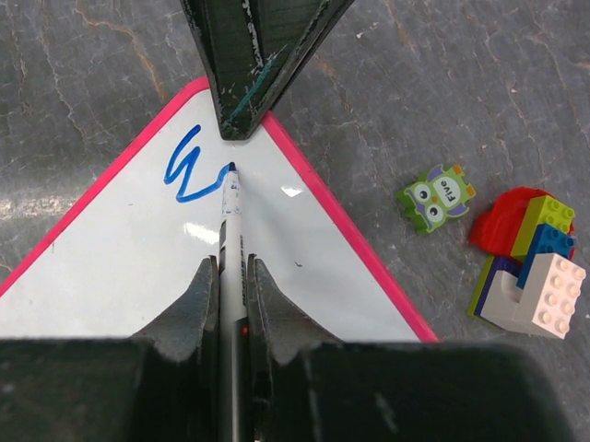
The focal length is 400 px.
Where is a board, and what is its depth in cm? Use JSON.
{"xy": [108, 269], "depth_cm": 23.3}
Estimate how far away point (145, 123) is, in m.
0.371
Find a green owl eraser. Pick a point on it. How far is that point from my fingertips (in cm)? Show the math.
Where the fingertips would meet: pixel (236, 267), depth ≈ 15.0 cm
Green owl eraser: pixel (433, 198), depth ≈ 38.5 cm
Forward = object depth - fingertip depth = 38.5 - 15.0 = 23.5 cm
Right of the fingertips ≈ 18.9 cm
Down from the fingertips ≈ -4.0 cm
Straight-line distance = √(forward² + right² + down²) = √(23.5² + 18.9² + (-4.0)²) = 30.4 cm
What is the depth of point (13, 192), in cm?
34.5
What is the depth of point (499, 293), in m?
0.366
